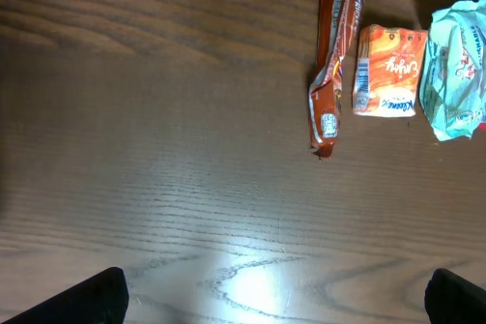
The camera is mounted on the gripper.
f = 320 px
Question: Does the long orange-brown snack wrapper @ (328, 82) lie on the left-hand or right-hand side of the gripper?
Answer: right

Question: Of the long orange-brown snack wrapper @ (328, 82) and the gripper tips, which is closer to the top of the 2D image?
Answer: the long orange-brown snack wrapper @ (328, 82)

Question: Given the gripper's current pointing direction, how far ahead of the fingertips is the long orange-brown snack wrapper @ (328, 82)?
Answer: approximately 19.1cm

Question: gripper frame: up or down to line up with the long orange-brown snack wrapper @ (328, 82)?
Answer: up

